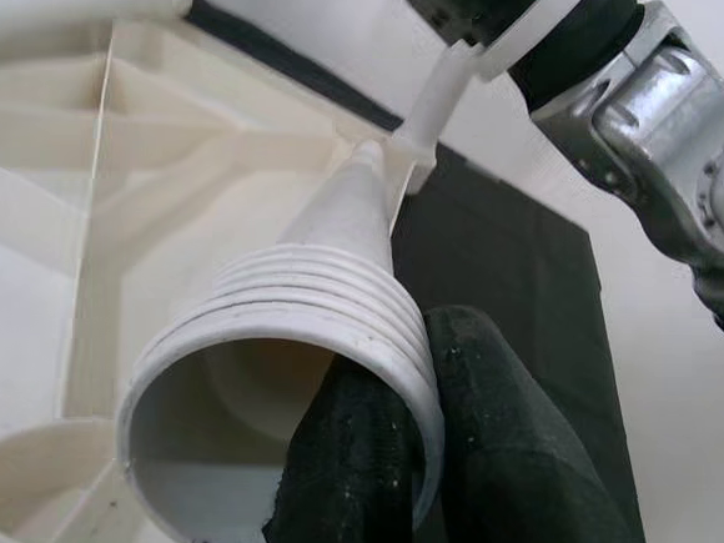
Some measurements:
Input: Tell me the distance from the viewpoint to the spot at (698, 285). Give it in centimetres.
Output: 23.3
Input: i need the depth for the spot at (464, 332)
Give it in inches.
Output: 2.9
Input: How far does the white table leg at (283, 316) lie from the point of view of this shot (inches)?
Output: 2.5
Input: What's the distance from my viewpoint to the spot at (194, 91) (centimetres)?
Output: 36.0
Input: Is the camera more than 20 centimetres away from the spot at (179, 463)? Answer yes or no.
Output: No.
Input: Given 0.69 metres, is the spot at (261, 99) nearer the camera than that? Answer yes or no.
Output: Yes.
